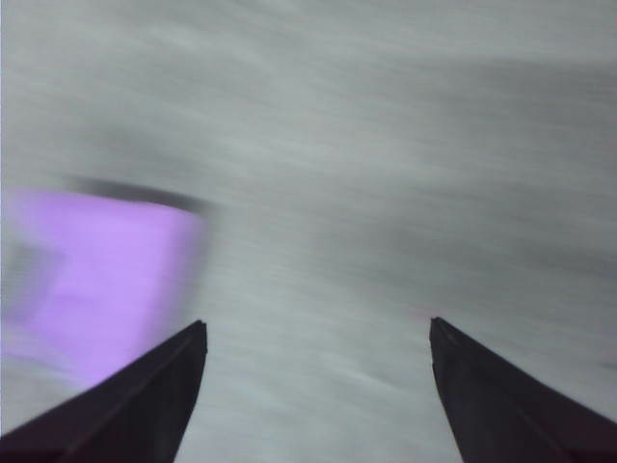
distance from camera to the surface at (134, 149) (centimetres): 31
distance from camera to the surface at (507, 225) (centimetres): 22
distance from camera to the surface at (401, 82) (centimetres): 26
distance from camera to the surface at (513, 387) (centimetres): 9
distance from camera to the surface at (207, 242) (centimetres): 27
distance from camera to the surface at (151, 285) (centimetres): 27
